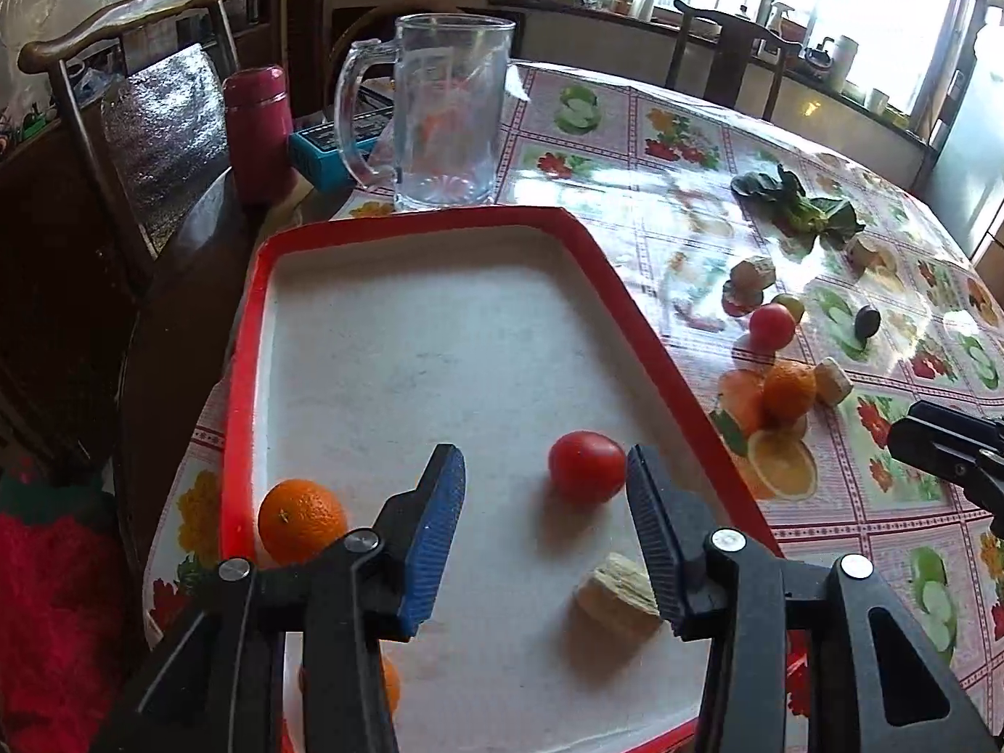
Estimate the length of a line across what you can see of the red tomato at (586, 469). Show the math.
Real size ≈ 3.2 cm
Opposite edges: (586, 430), (586, 504)
Size in pixels = 504 − 430 = 74 px
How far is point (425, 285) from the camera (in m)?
0.265
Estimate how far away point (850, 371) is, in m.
0.280
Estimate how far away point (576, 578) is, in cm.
16.3
